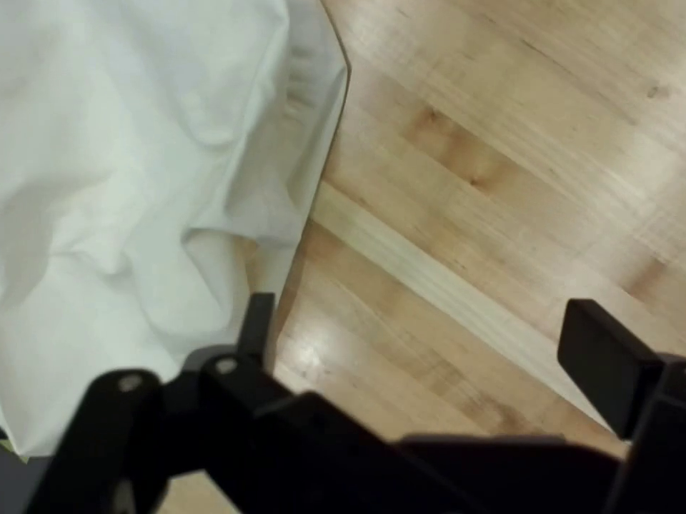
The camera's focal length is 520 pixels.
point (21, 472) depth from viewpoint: 172.3 centimetres.
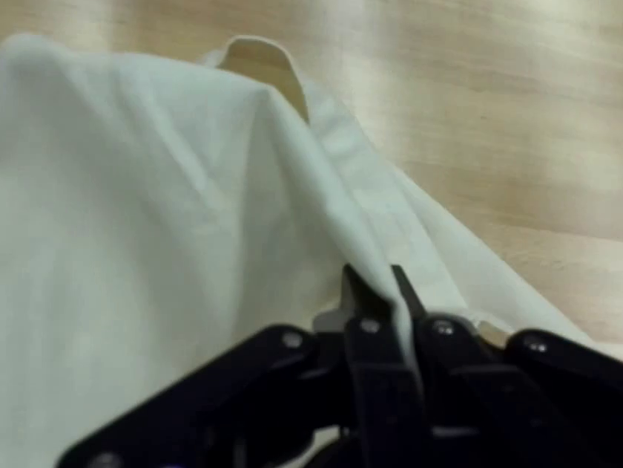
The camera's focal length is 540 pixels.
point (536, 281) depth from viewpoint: 27.0 centimetres.
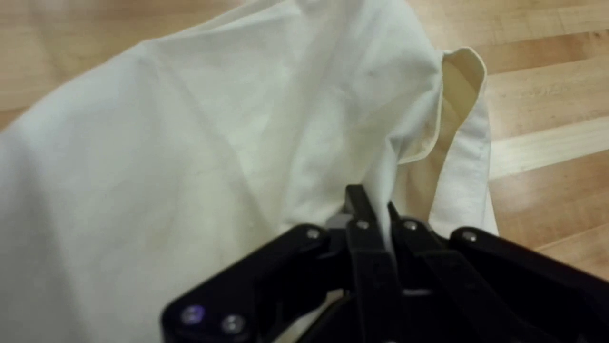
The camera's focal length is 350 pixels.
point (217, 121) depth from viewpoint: 21.4 centimetres.
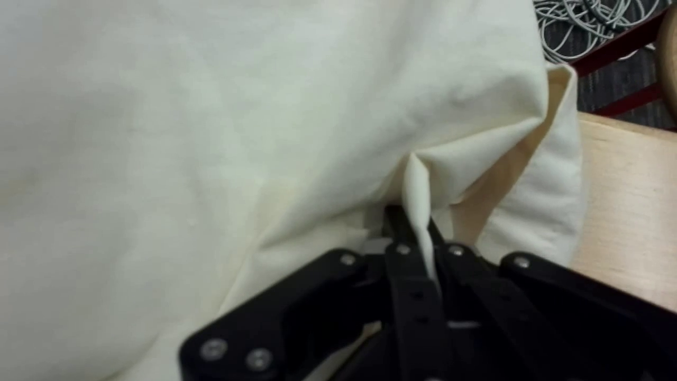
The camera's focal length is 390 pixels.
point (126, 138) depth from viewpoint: 18.4 centimetres.
